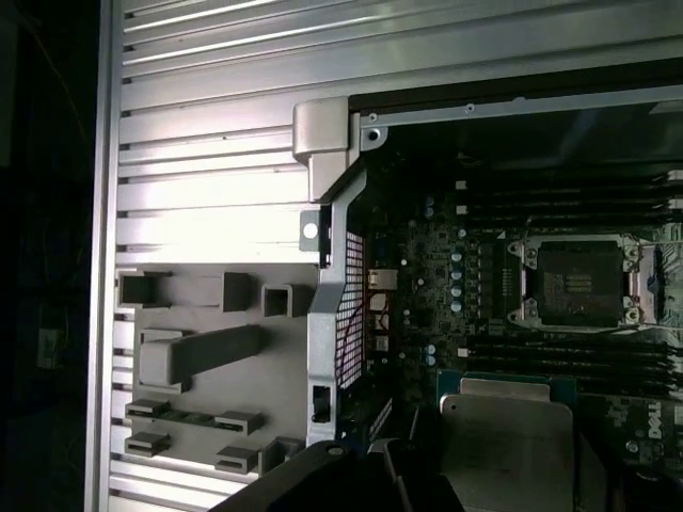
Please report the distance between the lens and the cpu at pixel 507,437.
Depth: 14.8 cm.

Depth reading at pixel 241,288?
Looks like 38.1 cm.

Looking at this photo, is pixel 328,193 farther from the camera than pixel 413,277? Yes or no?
no

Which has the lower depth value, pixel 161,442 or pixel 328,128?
That's pixel 328,128.

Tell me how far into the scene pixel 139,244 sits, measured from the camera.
Somewhere near 44.3 cm.

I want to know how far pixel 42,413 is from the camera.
154.1 cm or so.

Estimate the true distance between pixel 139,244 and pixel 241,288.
That's roughly 14.4 cm.

